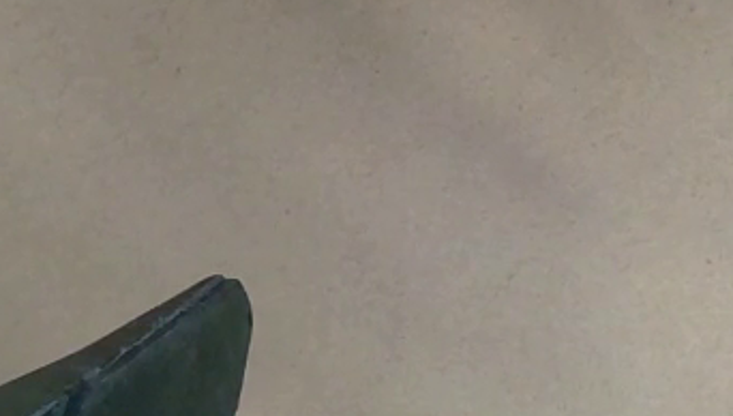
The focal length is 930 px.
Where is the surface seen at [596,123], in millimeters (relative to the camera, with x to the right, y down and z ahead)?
(53, -20, 209)

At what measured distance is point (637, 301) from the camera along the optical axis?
225 mm

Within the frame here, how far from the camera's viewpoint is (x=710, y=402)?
0.232 metres

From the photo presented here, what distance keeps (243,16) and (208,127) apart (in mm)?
29

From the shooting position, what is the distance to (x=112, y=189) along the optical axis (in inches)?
9.44

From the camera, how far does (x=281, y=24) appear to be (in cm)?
21.5

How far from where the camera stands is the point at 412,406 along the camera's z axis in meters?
0.249

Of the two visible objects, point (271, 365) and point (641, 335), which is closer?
point (641, 335)

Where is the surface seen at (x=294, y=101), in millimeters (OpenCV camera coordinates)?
(-16, -25, 222)

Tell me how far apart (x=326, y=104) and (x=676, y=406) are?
0.118 meters

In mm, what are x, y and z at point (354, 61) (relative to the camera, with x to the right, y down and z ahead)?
(-2, -34, 215)

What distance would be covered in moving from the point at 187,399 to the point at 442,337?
0.395 feet

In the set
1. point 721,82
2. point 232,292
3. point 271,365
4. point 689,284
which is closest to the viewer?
point 232,292

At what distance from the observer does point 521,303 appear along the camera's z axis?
9.09 inches

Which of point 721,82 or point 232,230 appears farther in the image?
point 232,230

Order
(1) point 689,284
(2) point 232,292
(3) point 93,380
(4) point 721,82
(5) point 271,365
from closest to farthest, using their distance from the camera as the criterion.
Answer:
1. (3) point 93,380
2. (2) point 232,292
3. (4) point 721,82
4. (1) point 689,284
5. (5) point 271,365

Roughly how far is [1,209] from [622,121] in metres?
0.156

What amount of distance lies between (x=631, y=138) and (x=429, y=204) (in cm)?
5.1

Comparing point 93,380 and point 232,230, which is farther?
point 232,230

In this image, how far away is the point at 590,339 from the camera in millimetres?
231

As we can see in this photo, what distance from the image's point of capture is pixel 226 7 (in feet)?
0.709

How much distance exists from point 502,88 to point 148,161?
0.289 feet

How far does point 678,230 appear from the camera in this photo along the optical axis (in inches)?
8.49
